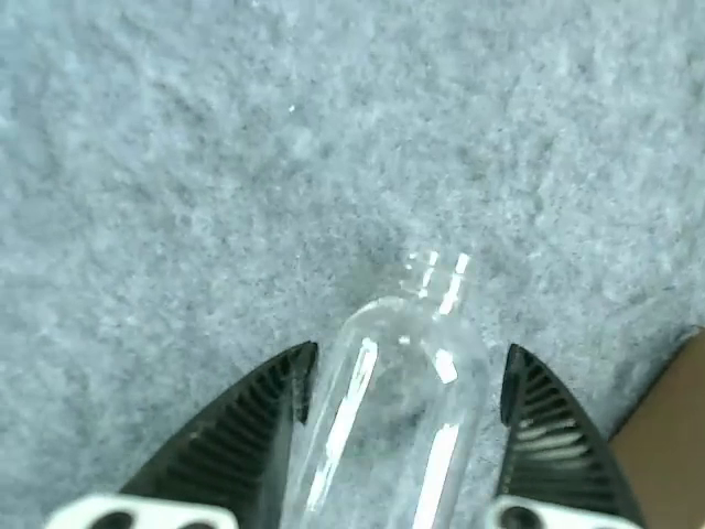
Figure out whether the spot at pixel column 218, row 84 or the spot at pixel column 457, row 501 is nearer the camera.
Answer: spot at pixel column 218, row 84
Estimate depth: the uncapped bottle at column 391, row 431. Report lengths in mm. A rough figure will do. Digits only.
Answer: 150
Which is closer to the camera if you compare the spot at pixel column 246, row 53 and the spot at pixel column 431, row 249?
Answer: spot at pixel column 246, row 53
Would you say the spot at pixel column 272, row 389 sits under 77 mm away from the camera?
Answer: Nope.
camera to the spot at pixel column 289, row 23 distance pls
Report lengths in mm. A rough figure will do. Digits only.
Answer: 120
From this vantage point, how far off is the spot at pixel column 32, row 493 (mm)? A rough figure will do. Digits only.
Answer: 125
